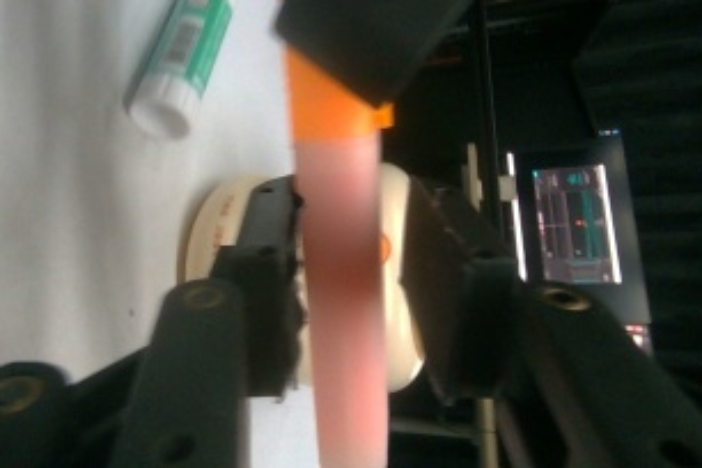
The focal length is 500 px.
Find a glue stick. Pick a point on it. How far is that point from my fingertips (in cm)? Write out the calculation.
Where the fingertips would meet: pixel (341, 221), depth ≈ 11.2 cm
Glue stick: pixel (166, 102), depth ≈ 18.7 cm
Forward = object depth - fingertip depth = 18.7 - 11.2 = 7.5 cm
Right of the fingertips ≈ -6.0 cm
Down from the fingertips ≈ -4.0 cm
Distance = √(forward² + right² + down²) = √(7.5² + (-6.0)² + (-4.0)²) = 10.4 cm
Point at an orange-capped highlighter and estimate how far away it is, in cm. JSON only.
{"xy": [338, 122], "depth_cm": 8.6}
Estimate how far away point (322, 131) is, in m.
0.087
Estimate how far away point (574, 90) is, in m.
1.787
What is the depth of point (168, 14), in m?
0.226
